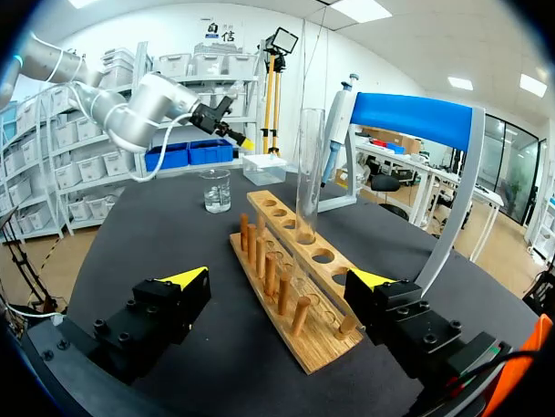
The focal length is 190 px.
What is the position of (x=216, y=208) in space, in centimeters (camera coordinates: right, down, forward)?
(-13.2, 0.0, 40.3)

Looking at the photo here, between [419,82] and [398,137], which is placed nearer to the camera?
[398,137]

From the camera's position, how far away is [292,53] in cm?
199.5

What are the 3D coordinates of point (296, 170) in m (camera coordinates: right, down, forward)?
(0.063, -0.127, 0.626)

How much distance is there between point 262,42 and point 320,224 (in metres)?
1.911

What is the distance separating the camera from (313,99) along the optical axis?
2.455 meters

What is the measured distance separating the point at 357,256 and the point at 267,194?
179 millimetres

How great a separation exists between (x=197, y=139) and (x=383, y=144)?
215.2cm

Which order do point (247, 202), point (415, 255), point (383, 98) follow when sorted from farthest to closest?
point (247, 202) → point (415, 255) → point (383, 98)

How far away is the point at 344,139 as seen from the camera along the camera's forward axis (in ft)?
1.046

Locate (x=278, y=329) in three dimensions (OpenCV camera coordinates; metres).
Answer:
(0.001, 0.127, 0.172)

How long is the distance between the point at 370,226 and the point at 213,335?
0.353 meters

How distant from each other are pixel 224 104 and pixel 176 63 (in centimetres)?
142.8

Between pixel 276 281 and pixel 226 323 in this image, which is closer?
pixel 226 323

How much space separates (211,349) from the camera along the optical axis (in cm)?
14.9

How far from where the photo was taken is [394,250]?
0.302 meters

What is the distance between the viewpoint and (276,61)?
1.521 meters

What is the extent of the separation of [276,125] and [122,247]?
199.2cm

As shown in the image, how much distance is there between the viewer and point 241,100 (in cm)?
153.9

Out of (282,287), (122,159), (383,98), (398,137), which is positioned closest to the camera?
(282,287)

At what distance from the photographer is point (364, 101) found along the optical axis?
28.5cm

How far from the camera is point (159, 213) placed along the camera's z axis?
0.394 m

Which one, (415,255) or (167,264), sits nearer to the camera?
(167,264)
